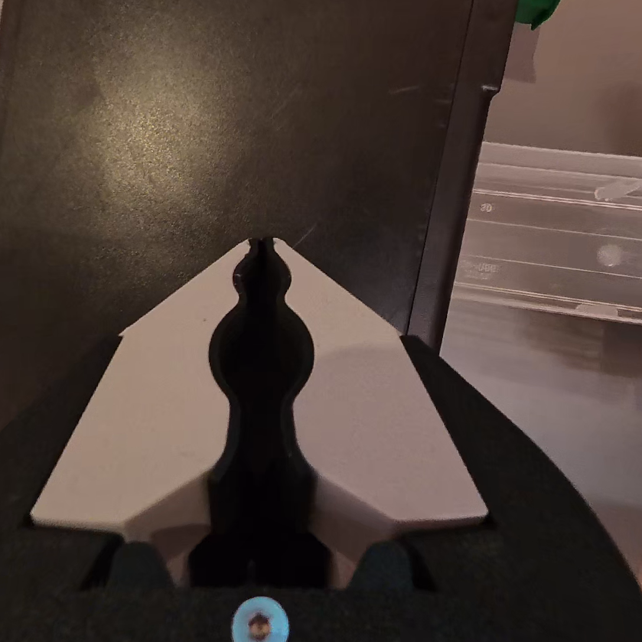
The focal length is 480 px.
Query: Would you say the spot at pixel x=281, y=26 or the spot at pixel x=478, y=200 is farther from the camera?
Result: the spot at pixel x=478, y=200
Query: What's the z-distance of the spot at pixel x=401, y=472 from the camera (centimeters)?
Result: around 7.3 centimetres
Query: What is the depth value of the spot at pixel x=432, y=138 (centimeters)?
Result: around 15.3 centimetres
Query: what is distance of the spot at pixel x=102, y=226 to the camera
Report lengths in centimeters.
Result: around 14.3 centimetres
